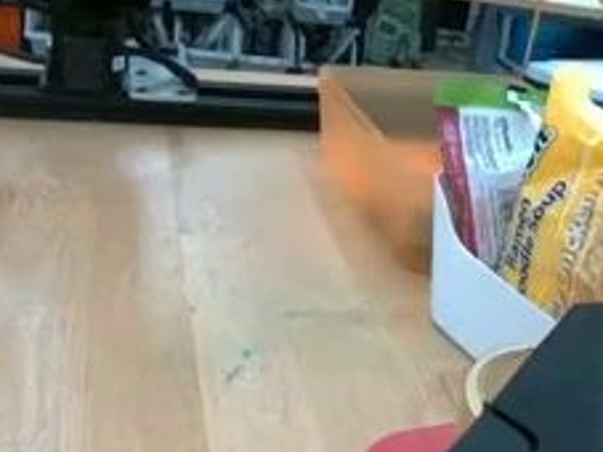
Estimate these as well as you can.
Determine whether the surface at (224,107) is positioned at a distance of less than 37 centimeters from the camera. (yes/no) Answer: No.
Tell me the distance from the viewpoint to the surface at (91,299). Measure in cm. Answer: About 48.2 centimeters.
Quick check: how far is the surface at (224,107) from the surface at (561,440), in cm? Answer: About 70.4 centimeters.
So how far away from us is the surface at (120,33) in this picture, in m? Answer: About 0.724 meters.
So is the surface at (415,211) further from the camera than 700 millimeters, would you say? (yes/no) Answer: No.
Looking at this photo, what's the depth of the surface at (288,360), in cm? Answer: About 44.1 centimeters.
